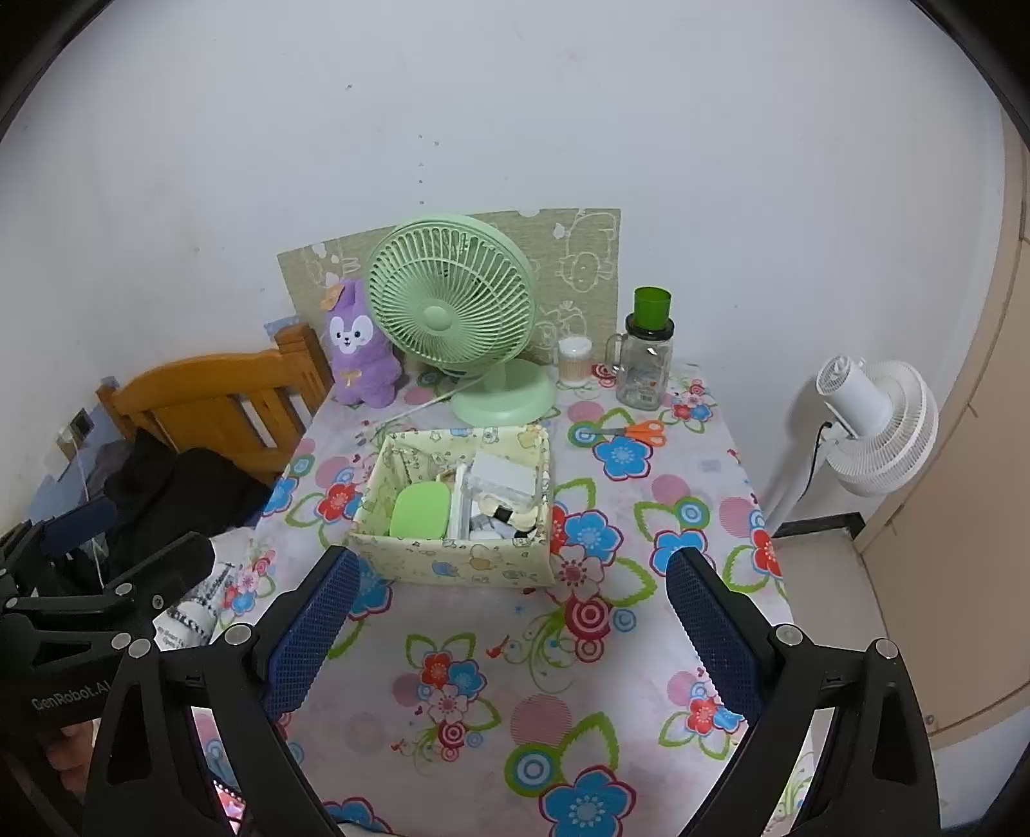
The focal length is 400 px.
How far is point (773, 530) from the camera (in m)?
0.811
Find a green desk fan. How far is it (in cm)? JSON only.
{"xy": [449, 283], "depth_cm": 39.5}
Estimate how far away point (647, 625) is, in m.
0.360
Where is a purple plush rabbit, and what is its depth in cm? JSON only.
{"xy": [362, 361], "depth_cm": 61.6}
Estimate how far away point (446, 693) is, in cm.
33.0
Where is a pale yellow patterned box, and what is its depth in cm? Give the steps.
Position in the image: (412, 454)
Opposite edges: (446, 429), (450, 584)
Size in pixels = √((450 − 446)² + (584 − 429)²) = 155 px
Real size ≈ 17.7 cm
Depth = focal length × real size / size in pixels = 400 × 17.7 / 155 = 45.7 cm
